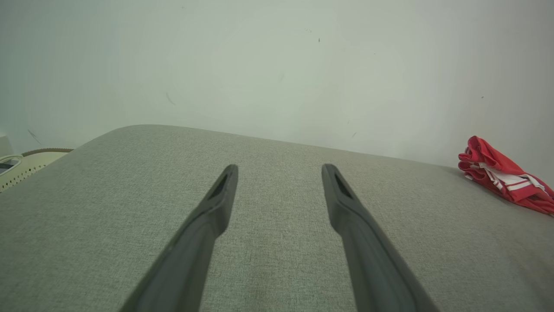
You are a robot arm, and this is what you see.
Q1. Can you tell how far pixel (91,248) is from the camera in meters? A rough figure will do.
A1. 0.19 m

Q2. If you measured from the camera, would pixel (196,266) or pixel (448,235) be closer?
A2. pixel (196,266)

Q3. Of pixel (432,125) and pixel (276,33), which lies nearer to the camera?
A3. pixel (276,33)

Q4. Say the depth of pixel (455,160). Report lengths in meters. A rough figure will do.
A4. 0.71 m

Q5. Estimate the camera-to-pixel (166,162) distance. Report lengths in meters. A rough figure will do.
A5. 0.33 m

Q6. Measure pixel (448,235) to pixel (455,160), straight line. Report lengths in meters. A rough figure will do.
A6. 0.59 m

